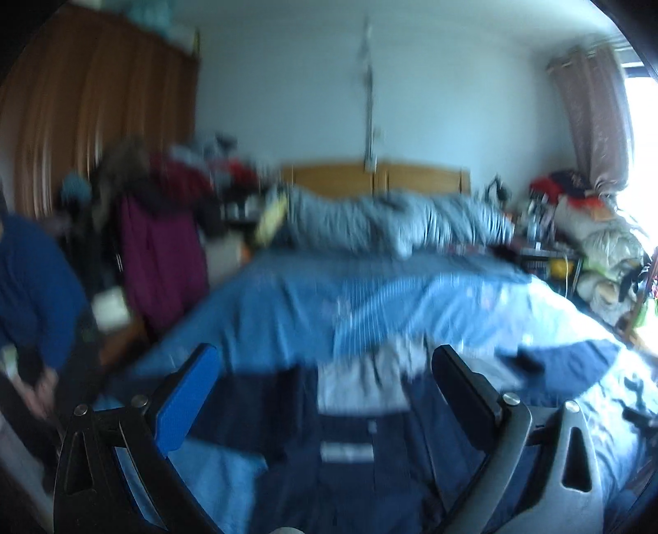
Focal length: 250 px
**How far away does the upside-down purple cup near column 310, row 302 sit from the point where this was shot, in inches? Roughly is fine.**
Can't see any upside-down purple cup

**How far is the spot at column 265, row 212 from where the picture was taken, in inches? Roughly is fine.**
59 inches

**Okay, the spot at column 327, row 438 versus the bed near column 267, row 296: which one's closer to the camera?**
The spot at column 327, row 438

**how far away is the spot at column 411, row 132 from the camera in this shot
[inches] Roughly is fine.**
65 inches

